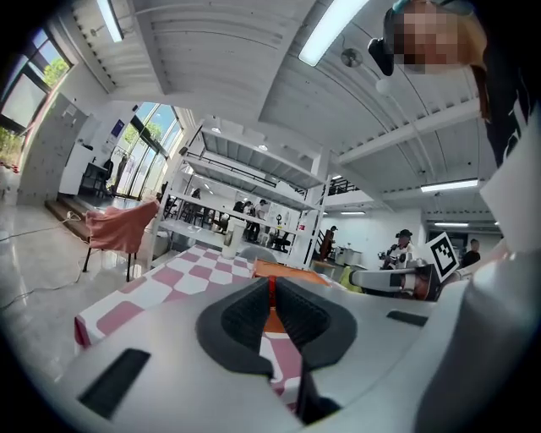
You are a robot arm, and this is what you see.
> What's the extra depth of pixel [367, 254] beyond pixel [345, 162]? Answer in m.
It's 1.75 metres deeper.
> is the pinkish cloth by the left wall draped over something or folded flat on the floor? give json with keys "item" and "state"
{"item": "pinkish cloth", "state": "draped over a chair"}
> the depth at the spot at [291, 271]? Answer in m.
About 0.42 metres from the camera.
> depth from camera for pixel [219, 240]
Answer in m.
Around 1.55 metres.
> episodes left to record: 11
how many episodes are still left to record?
11 episodes
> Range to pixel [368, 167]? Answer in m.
Maybe 2.45 metres.
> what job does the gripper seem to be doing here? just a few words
not clear, nothing obviously being handled
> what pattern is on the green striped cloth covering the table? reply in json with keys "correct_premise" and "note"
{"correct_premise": false, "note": "the cloth isn't green striped, it's pink and white checked"}
